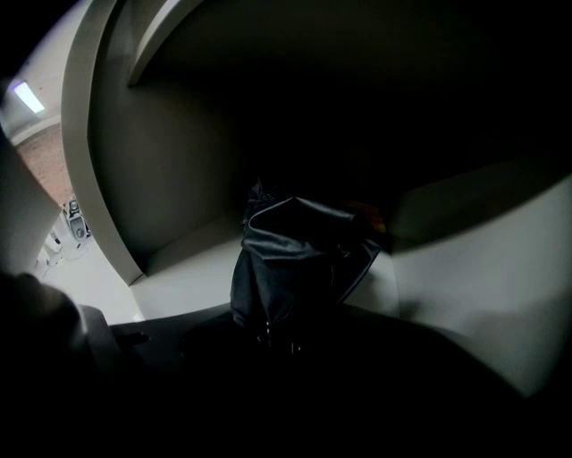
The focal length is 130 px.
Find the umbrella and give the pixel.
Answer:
(288, 258)

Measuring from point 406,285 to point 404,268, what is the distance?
0.03 metres

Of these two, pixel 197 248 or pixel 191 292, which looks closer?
pixel 191 292

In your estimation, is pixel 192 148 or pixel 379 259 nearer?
pixel 192 148

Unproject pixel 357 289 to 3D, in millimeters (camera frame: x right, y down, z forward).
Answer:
(82, 68, 137)

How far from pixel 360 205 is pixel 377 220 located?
0.06m

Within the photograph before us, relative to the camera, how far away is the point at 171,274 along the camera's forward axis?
11.7cm

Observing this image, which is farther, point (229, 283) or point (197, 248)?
point (197, 248)

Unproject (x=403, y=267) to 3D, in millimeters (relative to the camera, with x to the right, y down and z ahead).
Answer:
(158, 50, 146)

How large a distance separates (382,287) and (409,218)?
4.65 inches

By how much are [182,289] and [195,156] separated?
0.15m

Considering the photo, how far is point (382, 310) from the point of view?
0.12m

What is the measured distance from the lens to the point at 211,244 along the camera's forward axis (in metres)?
0.16

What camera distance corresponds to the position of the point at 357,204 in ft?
0.98

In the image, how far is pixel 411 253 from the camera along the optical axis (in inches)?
5.46

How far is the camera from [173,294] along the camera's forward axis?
0.10 m

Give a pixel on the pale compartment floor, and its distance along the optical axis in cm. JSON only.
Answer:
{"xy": [380, 288], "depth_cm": 13.8}

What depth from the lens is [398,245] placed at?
182 millimetres

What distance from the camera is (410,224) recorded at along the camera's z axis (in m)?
0.16
